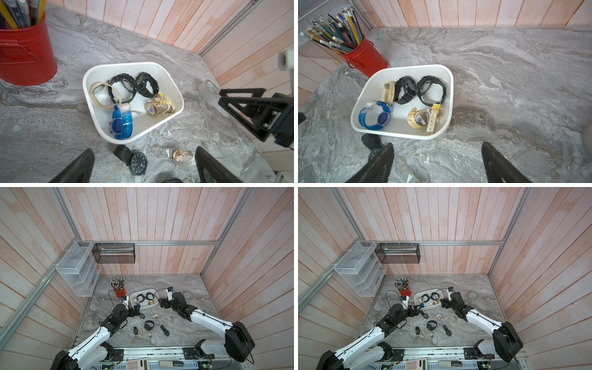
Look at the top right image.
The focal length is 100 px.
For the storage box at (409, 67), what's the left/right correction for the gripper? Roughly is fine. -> 9cm to the left
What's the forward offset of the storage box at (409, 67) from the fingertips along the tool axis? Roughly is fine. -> 22cm
